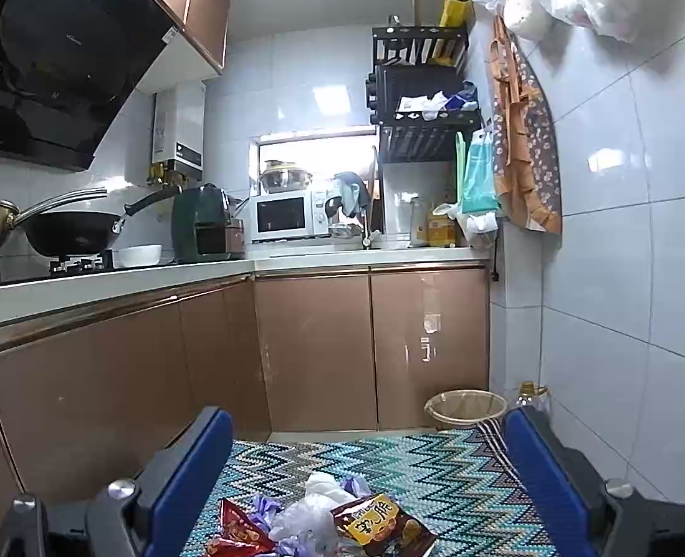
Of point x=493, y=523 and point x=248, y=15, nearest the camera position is point x=493, y=523.
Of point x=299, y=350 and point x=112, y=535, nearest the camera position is point x=112, y=535.
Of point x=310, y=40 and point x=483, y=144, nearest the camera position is point x=483, y=144.
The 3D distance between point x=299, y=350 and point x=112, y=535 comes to 1.45 meters.
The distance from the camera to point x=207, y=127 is 2.02 meters.
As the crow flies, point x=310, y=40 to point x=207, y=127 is 0.80 meters.
